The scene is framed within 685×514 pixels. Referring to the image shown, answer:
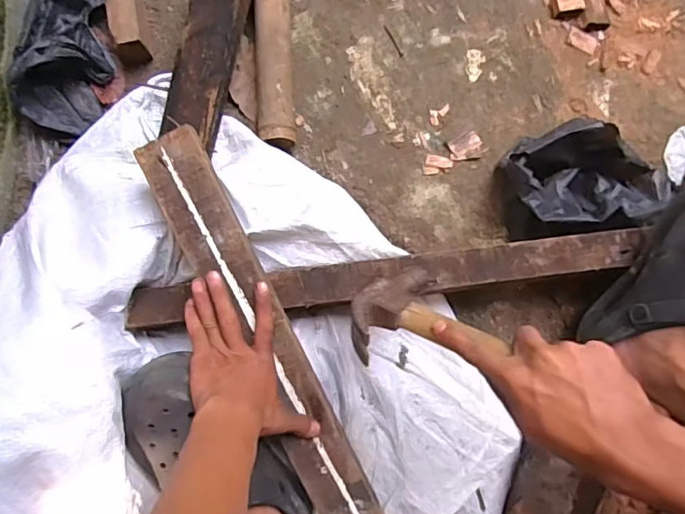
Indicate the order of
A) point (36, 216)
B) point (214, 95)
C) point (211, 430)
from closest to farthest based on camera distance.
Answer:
1. point (211, 430)
2. point (36, 216)
3. point (214, 95)

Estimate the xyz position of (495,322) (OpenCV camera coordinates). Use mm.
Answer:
(193, 83, 675)

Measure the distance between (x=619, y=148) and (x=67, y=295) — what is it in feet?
2.048

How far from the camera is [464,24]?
2.306 ft

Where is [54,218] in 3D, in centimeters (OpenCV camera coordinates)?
(-30.7, -4.1, 51.8)

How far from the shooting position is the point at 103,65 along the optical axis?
2.020 ft

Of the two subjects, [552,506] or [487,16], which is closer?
[552,506]

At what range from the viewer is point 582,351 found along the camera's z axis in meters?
0.386

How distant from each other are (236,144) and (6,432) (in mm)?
382

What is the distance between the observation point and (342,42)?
2.238 feet

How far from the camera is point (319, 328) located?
619 mm

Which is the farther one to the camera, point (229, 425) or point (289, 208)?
point (289, 208)

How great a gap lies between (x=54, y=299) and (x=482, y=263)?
44.5cm

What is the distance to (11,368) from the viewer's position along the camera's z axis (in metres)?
0.423

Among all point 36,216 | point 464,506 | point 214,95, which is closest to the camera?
point 36,216

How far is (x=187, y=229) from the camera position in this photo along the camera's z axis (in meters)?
0.503

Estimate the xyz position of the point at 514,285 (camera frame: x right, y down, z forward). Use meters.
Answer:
(0.220, 0.037, 0.683)

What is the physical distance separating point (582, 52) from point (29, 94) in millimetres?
709

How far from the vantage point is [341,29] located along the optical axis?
682mm

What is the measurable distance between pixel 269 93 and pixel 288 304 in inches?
10.17

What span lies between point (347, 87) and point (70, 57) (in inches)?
13.38

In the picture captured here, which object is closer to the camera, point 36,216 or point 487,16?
point 36,216

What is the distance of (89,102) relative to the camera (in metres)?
0.609
